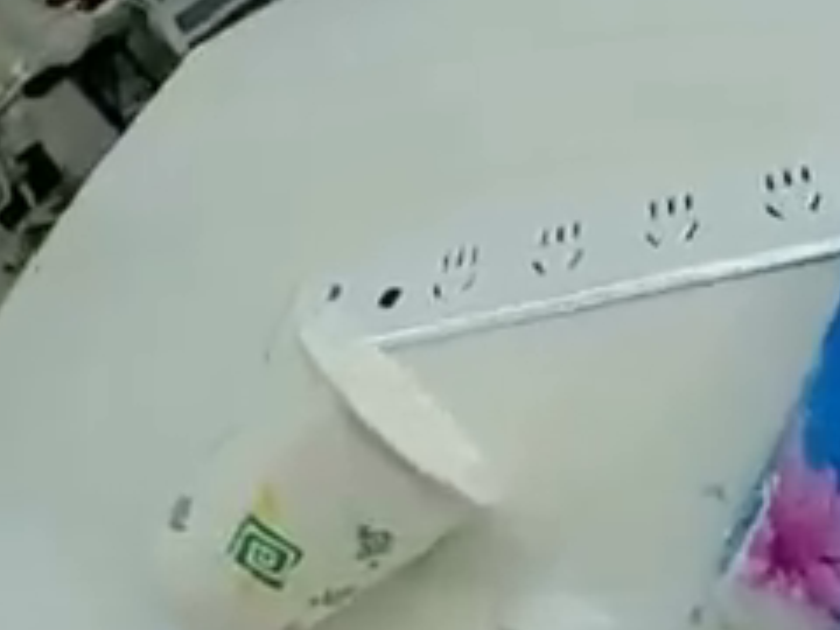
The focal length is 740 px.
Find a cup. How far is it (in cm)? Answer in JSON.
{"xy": [344, 481], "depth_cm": 17.4}
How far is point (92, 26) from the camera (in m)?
3.046
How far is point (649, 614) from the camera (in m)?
0.169
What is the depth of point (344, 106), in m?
0.485
